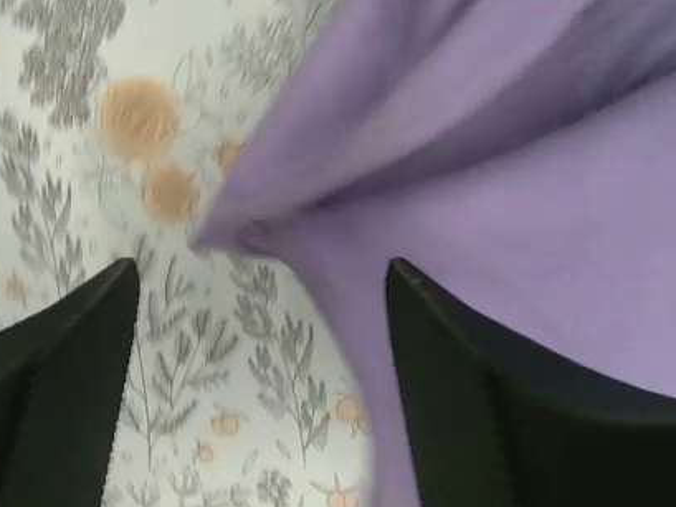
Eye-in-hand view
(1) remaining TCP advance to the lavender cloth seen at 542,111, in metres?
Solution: 0.127 metres
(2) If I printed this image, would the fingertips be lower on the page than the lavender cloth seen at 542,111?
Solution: yes
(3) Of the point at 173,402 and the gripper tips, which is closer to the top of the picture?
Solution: the gripper tips
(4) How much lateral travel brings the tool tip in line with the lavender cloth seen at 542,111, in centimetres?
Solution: 12.1 centimetres to the right
